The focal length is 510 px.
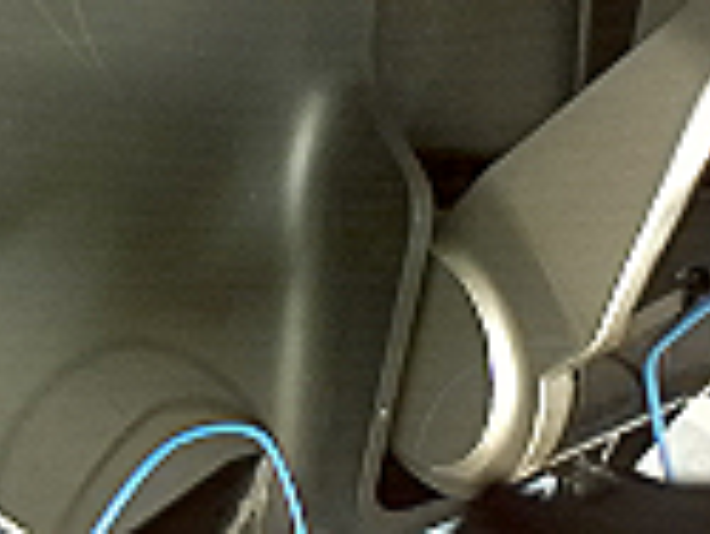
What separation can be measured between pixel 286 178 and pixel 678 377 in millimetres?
193

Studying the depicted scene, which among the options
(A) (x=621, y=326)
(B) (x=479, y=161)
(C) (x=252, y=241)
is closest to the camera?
(A) (x=621, y=326)

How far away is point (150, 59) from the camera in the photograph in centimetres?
16.9

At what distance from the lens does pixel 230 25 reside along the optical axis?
0.182 metres

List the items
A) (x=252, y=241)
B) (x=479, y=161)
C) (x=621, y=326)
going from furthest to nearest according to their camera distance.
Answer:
(x=479, y=161) → (x=252, y=241) → (x=621, y=326)

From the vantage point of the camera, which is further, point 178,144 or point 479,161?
point 479,161

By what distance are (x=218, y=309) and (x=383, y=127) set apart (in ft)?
0.323

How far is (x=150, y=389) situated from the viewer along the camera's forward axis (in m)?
0.196

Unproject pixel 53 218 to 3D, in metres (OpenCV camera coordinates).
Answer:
(-0.100, -0.016, 0.163)

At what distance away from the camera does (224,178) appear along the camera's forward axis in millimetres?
193

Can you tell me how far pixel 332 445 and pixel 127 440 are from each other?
0.093 metres

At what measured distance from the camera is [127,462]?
19.7 cm

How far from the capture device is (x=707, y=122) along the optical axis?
5.95 inches

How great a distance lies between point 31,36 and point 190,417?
0.148 metres

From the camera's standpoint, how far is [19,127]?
0.499ft

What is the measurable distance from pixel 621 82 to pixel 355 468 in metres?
0.190

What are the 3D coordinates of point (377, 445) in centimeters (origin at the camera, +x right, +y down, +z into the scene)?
(1.0, 8.2, 23.3)

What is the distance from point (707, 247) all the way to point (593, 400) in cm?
8.0

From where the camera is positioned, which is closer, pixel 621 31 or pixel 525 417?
pixel 525 417

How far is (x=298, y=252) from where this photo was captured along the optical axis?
0.703ft

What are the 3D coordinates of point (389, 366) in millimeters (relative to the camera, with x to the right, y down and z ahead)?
(14, 43, 218)

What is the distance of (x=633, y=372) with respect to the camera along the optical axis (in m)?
0.212

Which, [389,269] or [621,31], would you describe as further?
[621,31]
